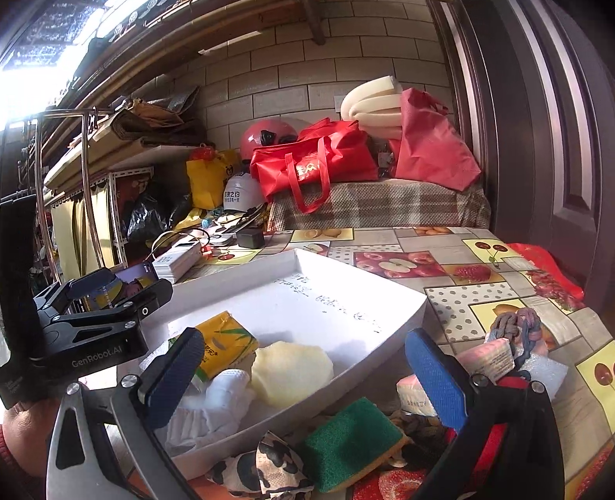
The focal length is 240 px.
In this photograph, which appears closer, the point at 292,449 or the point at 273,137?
the point at 292,449

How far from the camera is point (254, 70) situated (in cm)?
92.7

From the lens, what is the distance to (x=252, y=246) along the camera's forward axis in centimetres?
57.2

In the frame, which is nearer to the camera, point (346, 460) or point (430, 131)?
point (346, 460)

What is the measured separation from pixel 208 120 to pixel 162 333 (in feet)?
3.819

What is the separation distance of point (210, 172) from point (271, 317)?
78.9 cm

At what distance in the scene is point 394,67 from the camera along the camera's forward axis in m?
0.810

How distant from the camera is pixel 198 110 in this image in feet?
3.406

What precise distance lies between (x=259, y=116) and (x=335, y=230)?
29.92 inches

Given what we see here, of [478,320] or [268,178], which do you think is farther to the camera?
[268,178]

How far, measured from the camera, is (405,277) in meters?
0.364

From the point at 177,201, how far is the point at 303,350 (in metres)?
0.982

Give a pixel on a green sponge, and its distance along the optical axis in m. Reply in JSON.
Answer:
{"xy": [350, 443], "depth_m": 0.101}

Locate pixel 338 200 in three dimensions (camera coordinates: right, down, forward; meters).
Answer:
(0.096, -0.155, 0.732)

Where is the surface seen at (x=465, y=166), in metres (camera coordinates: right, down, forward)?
(0.457, -0.246, 0.560)

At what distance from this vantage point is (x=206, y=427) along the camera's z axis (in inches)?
4.41

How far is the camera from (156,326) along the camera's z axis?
0.270 meters

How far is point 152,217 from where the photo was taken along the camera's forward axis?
34.64 inches
